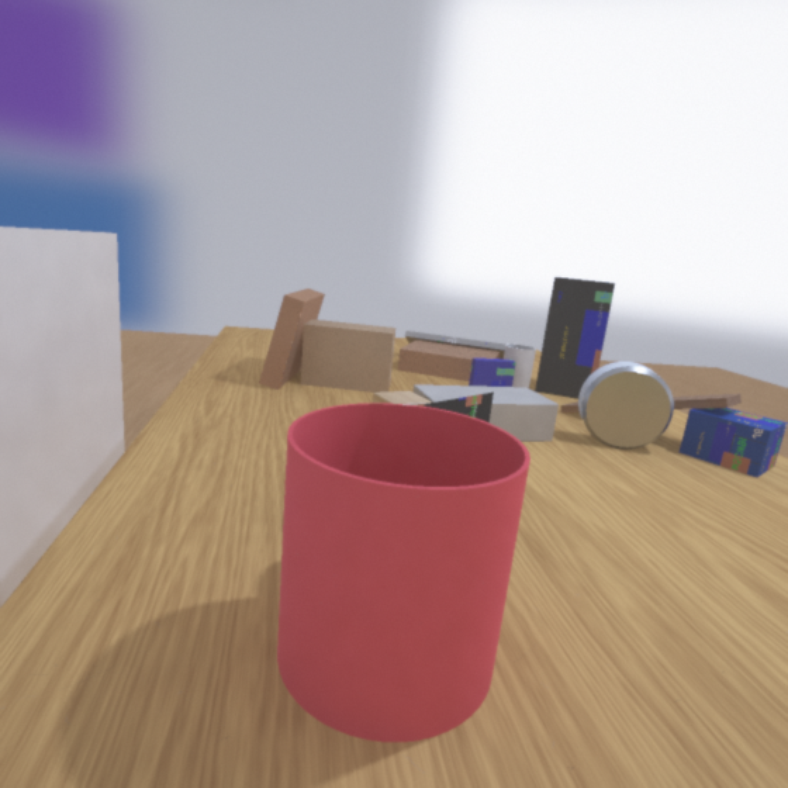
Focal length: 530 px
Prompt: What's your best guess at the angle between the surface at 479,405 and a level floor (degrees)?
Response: 90°

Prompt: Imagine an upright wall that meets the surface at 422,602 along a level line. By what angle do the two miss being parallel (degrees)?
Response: 0°

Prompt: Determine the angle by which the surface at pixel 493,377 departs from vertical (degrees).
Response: 0°

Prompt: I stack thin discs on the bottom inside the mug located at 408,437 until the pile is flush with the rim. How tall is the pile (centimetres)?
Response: 9.5 centimetres

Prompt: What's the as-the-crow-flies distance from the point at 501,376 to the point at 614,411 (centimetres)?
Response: 20.5 centimetres

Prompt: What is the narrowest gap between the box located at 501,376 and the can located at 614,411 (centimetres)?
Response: 16.0 centimetres

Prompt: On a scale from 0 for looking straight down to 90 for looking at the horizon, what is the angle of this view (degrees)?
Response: 75°

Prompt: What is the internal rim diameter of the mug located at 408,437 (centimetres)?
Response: 9.0 centimetres

